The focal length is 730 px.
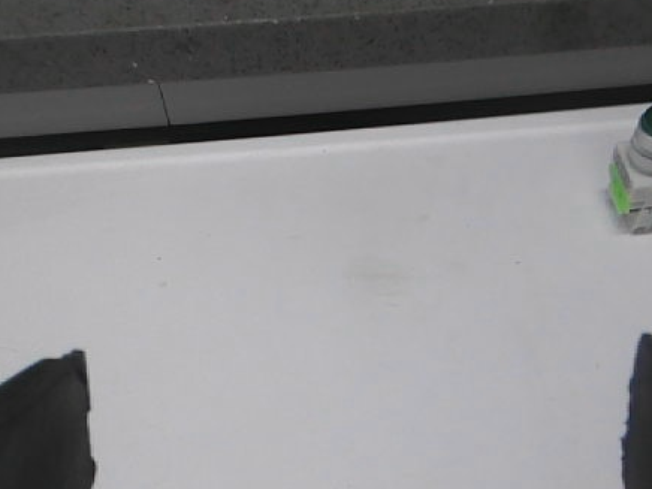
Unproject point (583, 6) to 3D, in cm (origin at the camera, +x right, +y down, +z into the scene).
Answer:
(15.7, -14.4, 44.0)

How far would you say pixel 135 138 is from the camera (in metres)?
0.52

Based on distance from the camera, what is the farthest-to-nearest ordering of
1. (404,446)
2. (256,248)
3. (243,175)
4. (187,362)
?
(243,175)
(256,248)
(187,362)
(404,446)

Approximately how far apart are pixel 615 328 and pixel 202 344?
23.1 cm

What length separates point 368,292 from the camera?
1.411 ft

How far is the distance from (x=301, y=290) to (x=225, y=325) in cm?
4.8

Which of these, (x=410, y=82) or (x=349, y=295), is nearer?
(x=349, y=295)

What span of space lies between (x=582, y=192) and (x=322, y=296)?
0.18 meters

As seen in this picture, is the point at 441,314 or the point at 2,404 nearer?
the point at 2,404

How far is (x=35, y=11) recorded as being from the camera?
0.45m

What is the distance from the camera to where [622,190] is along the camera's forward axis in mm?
428

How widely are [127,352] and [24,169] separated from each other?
0.17 meters

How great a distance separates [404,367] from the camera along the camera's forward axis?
399 millimetres

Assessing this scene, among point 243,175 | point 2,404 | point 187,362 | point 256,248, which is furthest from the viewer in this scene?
point 243,175

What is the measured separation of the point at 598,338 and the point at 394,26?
0.22 m

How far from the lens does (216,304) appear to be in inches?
16.96

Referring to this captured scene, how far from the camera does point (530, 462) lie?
1.190 ft

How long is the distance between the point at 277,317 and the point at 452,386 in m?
0.11

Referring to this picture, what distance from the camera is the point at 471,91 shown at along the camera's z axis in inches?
19.98

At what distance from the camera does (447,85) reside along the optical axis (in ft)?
1.64

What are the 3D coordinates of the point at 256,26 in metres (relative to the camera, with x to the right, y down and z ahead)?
(-0.041, -0.130, 0.436)

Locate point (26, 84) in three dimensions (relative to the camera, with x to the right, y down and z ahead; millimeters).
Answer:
(-183, -98, 458)

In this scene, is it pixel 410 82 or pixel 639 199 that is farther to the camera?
pixel 410 82
